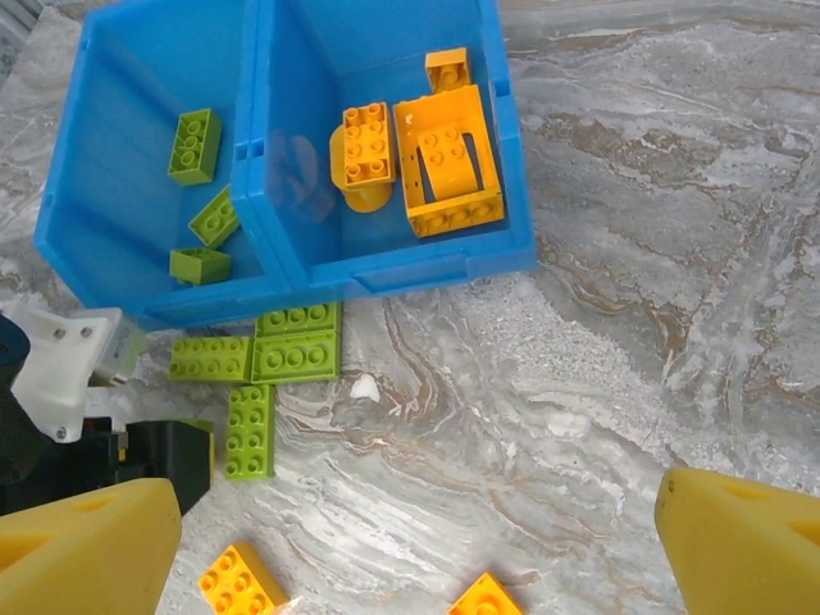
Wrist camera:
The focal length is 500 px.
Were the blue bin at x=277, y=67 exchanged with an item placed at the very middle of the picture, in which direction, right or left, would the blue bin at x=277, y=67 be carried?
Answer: right
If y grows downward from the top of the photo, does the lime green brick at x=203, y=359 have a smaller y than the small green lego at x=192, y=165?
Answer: no
